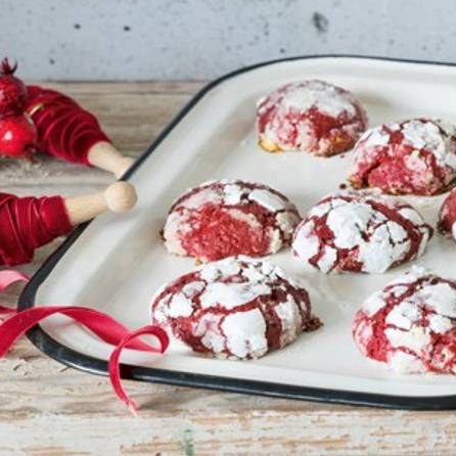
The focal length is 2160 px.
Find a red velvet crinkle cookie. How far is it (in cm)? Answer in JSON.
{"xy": [235, 310], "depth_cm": 80.4}
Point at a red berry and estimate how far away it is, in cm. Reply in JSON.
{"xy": [6, 90], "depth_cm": 96.6}
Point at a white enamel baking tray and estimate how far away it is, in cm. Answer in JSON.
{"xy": [326, 353], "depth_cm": 80.5}
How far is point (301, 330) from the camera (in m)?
0.817
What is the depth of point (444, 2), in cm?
108.6
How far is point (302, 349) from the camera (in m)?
0.808
